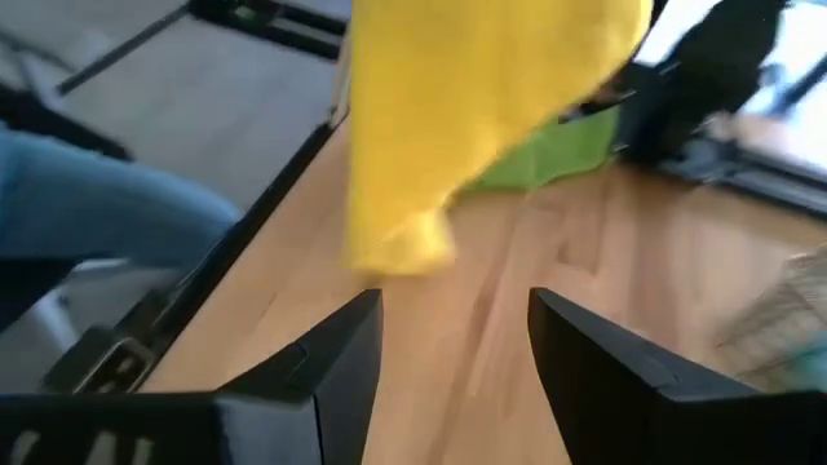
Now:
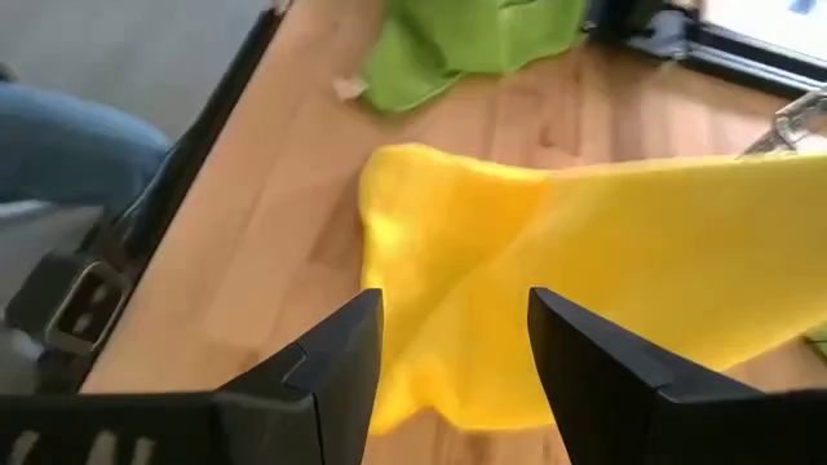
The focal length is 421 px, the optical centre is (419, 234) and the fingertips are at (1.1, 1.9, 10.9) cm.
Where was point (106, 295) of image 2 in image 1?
[131, 365]
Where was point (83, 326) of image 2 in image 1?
[105, 391]
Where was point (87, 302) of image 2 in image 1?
[113, 371]
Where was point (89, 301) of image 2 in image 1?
[116, 370]
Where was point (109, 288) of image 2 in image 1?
[134, 360]
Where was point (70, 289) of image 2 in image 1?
[101, 359]
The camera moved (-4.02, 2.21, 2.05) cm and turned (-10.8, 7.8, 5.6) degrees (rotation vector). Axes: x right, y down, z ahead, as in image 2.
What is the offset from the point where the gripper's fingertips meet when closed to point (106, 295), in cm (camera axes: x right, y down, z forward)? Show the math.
Same point in image 1: (131, 365)
Lens distortion: small
Corrected for the turn = (131, 365) rotated by (10.8, -7.8, -5.6) degrees = (67, 323)
Parallax in x = 67 - 106 = -39 px
Pixels from centre = 67 - 419 = -352 px
Depth = (focal length · move right - pixels from centre · move ahead) / parallax = (421 · (-4.02) - (-352) · 2.05) / (-39) = (-1692.42 - (-721.6)) / (-39) = -970.82 / (-39) = 24.9 cm
Right of the camera ≈ -18.8 cm
Down from the camera ≈ 3.6 cm
From the fingertips = (right, down, depth) - fingertips = (-18.8, 3.6, 24.9) - (1.1, 1.9, 10.9) = (-19.9, 1.7, 14.0) cm
If I closed now, would that point be between the fingertips? no
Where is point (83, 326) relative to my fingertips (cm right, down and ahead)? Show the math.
Same point in image 1: (105, 391)
Lens distortion: small
Corrected for the turn = (105, 391) rotated by (10.8, -7.8, -5.6) degrees = (44, 352)
Parallax in x = 44 - 83 = -39 px
Pixels from centre = 44 - 419 = -375 px
Depth = (focal length · move right - pixels from centre · move ahead) / parallax = (421 · (-4.02) - (-375) · 2.05) / (-39) = (-1692.42 - (-768.75)) / (-39) = -923.67 / (-39) = 23.7 cm
Right of the camera ≈ -19.2 cm
Down from the camera ≈ 5.2 cm
From the fingertips = (right, down, depth) - fingertips = (-19.2, 5.2, 23.7) - (1.1, 1.9, 10.9) = (-20.3, 3.3, 12.8) cm
If I closed now, would that point be between the fingertips? no
